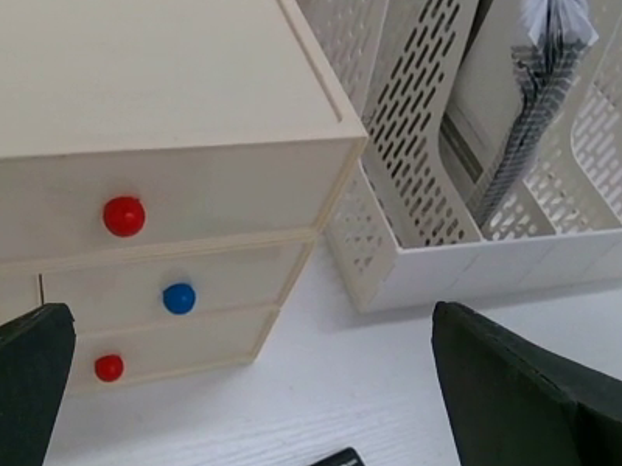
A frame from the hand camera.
Input: To close up the space between the gripper and the drawer box at (114, 295), which way should the gripper move sideways?
Output: left
Input: gripper goes 21 centimetres forward, fingertips past the drawer box at (114, 295)?
Output: yep
